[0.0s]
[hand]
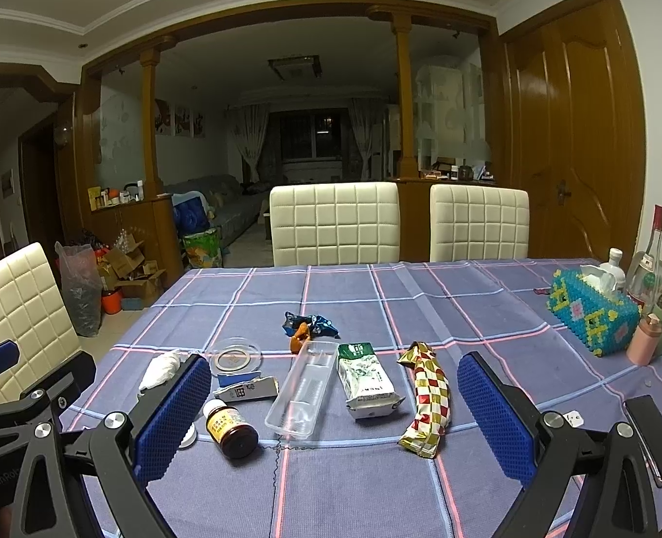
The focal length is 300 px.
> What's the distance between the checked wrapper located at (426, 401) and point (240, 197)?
5.56 meters
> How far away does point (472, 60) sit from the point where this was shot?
1.99 meters
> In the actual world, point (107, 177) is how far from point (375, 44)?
3.26 meters
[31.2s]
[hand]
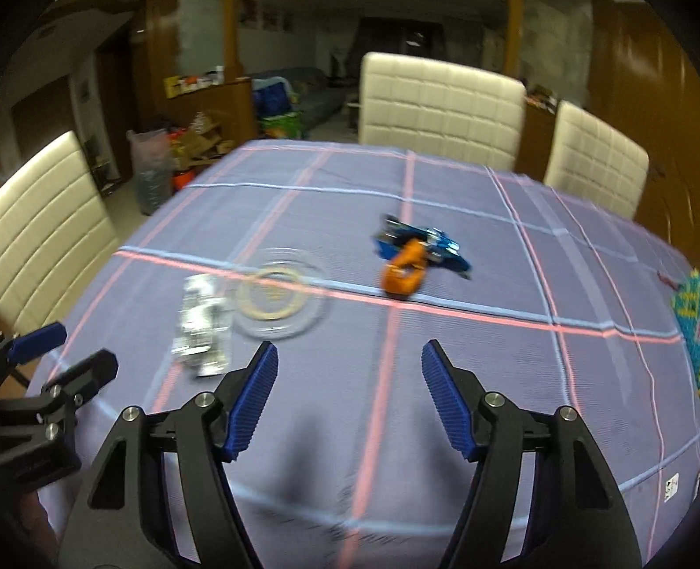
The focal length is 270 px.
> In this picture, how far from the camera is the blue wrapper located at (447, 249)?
0.23 meters
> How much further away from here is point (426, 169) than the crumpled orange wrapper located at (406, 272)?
0.19 meters
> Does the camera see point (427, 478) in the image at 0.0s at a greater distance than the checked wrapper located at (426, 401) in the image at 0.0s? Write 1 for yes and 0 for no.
0
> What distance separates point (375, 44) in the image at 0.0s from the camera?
2.83 meters
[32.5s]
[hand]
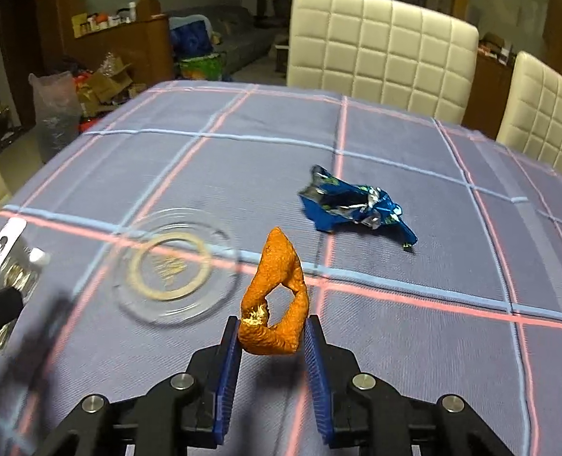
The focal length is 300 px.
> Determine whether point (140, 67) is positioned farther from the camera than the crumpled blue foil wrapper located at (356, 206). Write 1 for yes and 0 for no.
1
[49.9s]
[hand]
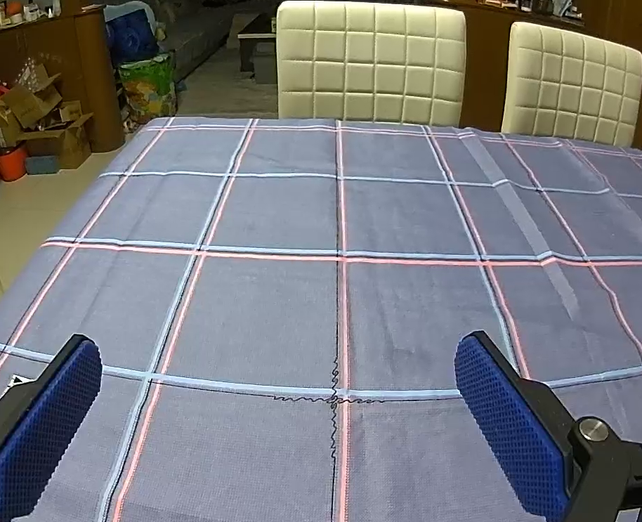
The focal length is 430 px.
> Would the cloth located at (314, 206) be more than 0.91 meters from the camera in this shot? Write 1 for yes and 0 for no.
0
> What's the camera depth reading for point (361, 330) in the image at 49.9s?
0.38 meters
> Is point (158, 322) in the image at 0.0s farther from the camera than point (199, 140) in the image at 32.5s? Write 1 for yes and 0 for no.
1
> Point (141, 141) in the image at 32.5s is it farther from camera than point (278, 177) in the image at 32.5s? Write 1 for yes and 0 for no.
1
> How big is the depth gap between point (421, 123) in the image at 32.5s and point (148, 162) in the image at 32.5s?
0.12 meters
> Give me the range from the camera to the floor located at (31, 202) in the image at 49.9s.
1.87 meters
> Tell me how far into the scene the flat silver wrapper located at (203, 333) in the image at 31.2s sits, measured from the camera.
0.16 meters
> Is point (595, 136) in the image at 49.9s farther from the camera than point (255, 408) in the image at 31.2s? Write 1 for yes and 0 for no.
1
